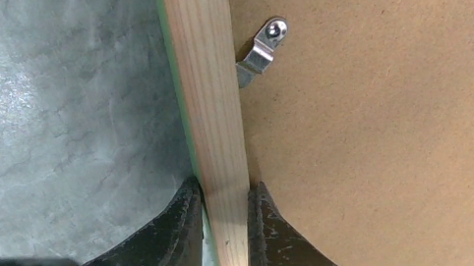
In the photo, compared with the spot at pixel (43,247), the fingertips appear higher.
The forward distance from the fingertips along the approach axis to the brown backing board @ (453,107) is 31 mm.
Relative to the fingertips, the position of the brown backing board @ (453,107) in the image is higher.
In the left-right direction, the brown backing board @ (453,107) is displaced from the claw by 84 mm right.
